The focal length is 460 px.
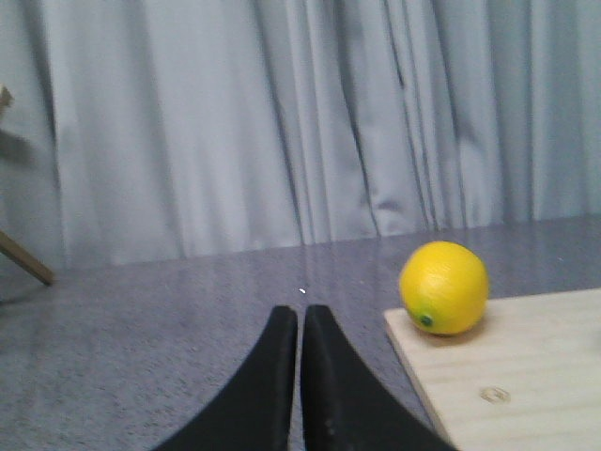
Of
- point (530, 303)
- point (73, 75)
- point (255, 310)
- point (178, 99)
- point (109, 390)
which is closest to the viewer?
point (109, 390)

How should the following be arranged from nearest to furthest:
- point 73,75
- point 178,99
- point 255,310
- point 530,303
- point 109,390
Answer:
point 109,390 → point 530,303 → point 255,310 → point 73,75 → point 178,99

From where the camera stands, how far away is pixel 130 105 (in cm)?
68.7

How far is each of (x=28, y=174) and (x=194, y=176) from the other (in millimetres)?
238

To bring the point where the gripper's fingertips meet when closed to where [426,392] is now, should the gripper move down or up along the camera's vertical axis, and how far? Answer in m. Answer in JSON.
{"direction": "down", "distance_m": 0.084}

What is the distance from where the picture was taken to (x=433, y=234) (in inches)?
28.44

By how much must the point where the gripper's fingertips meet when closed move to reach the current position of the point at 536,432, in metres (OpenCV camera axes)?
(0.127, 0.088, 0.134)

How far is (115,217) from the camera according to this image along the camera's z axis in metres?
0.712

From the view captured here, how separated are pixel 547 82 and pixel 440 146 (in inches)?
7.16

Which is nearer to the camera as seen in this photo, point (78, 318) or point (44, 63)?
point (78, 318)

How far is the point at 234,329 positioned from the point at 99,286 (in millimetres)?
272

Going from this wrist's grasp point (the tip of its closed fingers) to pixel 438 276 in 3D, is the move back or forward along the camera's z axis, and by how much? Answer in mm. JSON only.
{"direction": "forward", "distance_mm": 231}

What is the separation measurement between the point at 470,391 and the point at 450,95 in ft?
1.796

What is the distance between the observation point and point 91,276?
678 mm

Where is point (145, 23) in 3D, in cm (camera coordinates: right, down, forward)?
(-23.3, -27.4, 69.8)

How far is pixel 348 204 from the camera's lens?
0.729m

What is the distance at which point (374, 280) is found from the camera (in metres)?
0.552

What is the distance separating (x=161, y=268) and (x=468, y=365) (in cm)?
49.1

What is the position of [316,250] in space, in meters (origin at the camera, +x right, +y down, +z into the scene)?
(0.024, 0.066, 0.701)

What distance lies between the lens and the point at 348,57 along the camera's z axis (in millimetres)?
718

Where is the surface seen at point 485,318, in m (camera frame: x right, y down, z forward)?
(0.154, 0.093, 0.388)

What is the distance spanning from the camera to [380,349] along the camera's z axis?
39.0cm

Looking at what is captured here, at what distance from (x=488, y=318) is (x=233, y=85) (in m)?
0.475

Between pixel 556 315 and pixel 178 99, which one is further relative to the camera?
pixel 178 99

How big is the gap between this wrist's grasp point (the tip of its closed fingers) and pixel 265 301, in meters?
0.414

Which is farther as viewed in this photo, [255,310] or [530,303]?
[255,310]

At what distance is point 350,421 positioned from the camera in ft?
0.227
